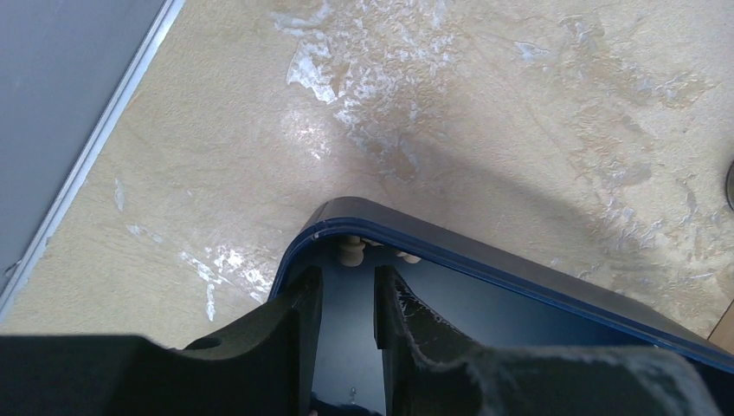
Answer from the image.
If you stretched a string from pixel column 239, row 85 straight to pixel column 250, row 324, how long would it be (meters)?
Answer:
0.112m
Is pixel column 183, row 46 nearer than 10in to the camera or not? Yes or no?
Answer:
yes
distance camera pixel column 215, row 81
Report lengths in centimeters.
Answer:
15.8cm
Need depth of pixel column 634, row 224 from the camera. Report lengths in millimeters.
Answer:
174mm
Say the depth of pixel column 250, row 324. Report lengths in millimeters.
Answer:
86mm
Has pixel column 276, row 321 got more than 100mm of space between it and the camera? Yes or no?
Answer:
no
